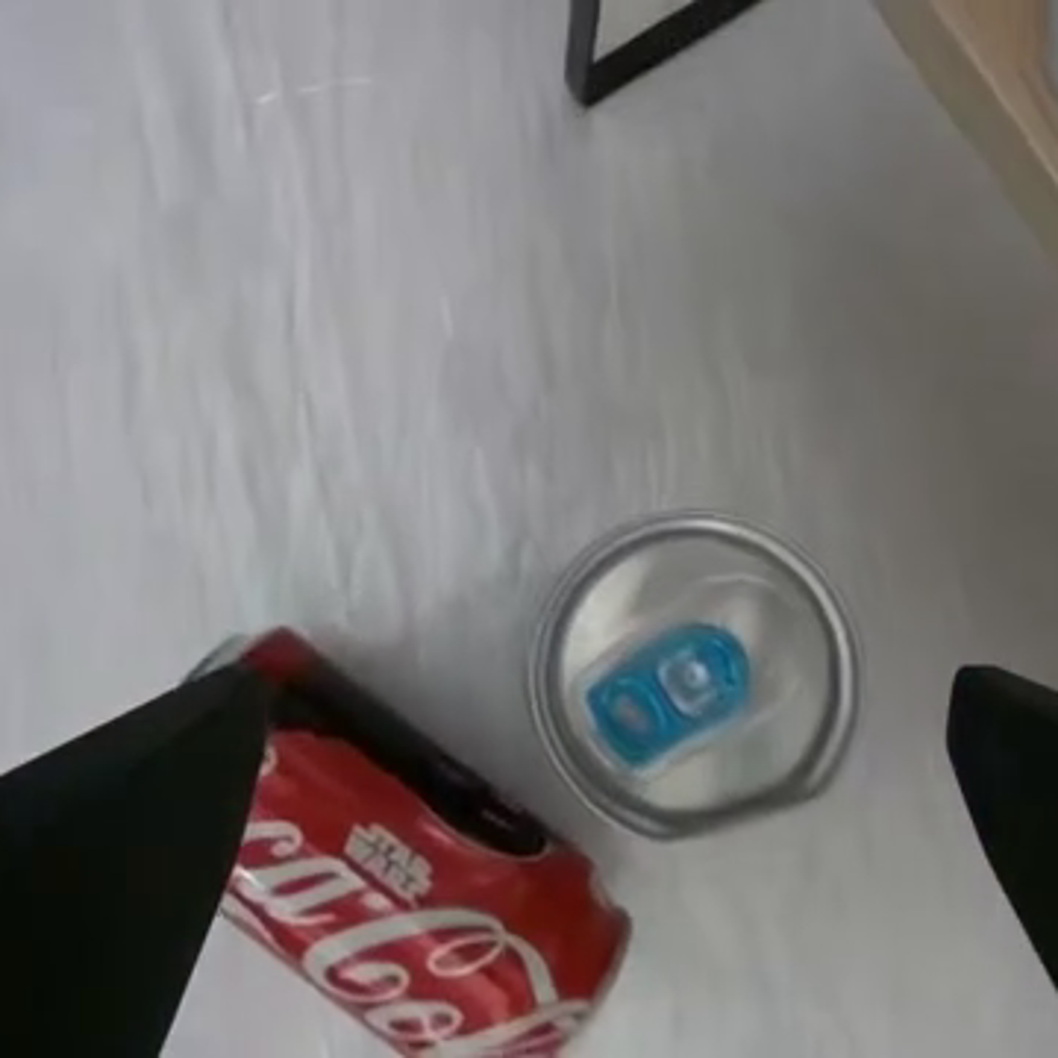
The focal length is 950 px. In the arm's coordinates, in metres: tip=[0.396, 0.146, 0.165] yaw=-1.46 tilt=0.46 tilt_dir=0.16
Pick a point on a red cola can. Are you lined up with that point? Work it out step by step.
Red cola can: at (430, 880)
Going straight down, the gripper lands at: (583, 689)
Offset right in the picture ≈ -0.031 m
Offset up in the picture ≈ -0.046 m
Picture right, in the arm's axes = (cos(yaw), sin(yaw)) = (cos(-1.46), sin(-1.46)) = (0.111, -0.994)
Picture up, in the arm's axes = (-sin(yaw), cos(yaw)) = (0.994, 0.111)
Move = offset right × picture right + offset up × picture up = -0.031 × (0.111, -0.994) + (-0.046) × (0.994, 0.111) = (-0.049, 0.026) m
Goal = tip + move = (0.396, 0.146) + (-0.049, 0.026) = (0.347, 0.172) m
Length of the move = √((-0.049)² + 0.026²) = 0.055 m
Lined up (within 0.02 m)? 0.055 ≥ 0.02, so no
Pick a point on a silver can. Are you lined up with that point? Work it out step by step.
Silver can: at (695, 674)
Going straight down, the gripper lands at: (583, 689)
Offset right in the picture ≈ 0.017 m
Offset up in the picture ≈ 0.002 m
Picture right, in the arm's axes = (cos(yaw), sin(yaw)) = (cos(-1.46), sin(-1.46)) = (0.111, -0.994)
Picture up, in the arm's axes = (-sin(yaw), cos(yaw)) = (0.994, 0.111)
Move = offset right × picture right + offset up × picture up = 0.017 × (0.111, -0.994) + 0.002 × (0.994, 0.111) = (0.004, -0.017) m
Goal = tip + move = (0.396, 0.146) + (0.004, -0.017) = (0.400, 0.129) m
Length of the move = √(0.004² + (-0.017)²) = 0.017 m
Lined up (within 0.02 m)? 0.017 < 0.02, so yes
